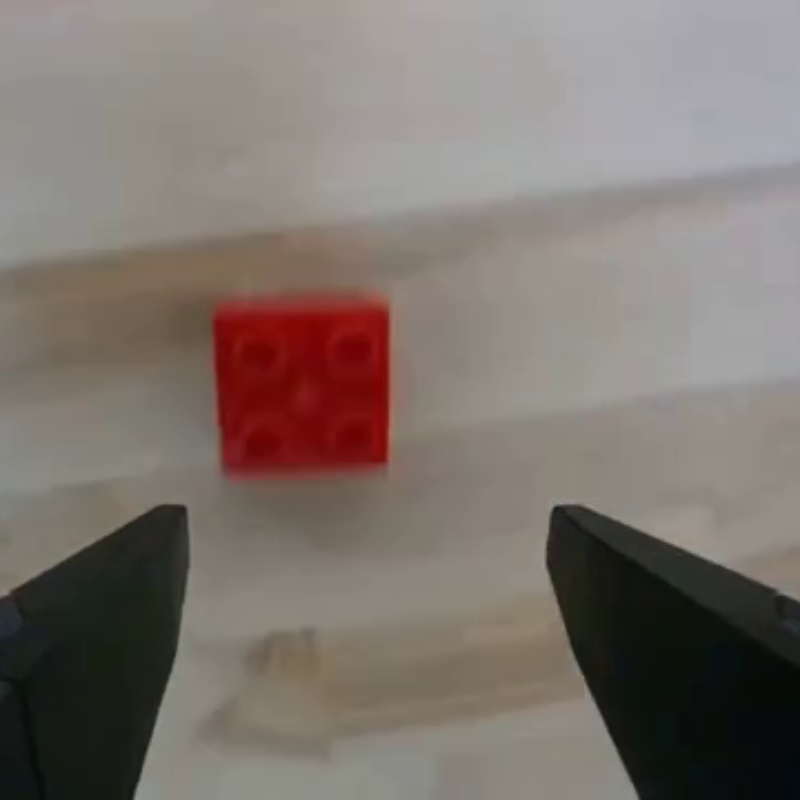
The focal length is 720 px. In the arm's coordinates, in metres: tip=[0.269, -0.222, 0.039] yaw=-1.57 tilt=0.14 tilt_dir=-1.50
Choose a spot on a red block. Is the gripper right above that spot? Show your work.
Red block: at (301, 387)
Going straight down, the gripper lands at: (335, 447)
Gap right in the image ≈ -0.007 m
Gap up in the image ≈ 0.013 m
Image right, in the arm's axes = (cos(yaw), sin(yaw)) = (cos(-1.57), sin(-1.57)) = (0.001, -1.000)
Image up, in the arm's axes = (-sin(yaw), cos(yaw)) = (1.000, 0.001)
Move = gap right * image right + gap up * image up = -0.007 * (0.001, -1.000) + 0.013 * (1.000, 0.001) = (0.013, 0.007) m
Target = tip + move = (0.269, -0.222) + (0.013, 0.007) = (0.282, -0.215) m
Length of the move = sqrt(0.013^2 + 0.007^2) = 0.015 m
Lined up (within 0.02 m)? 0.015 < 0.02, so yes
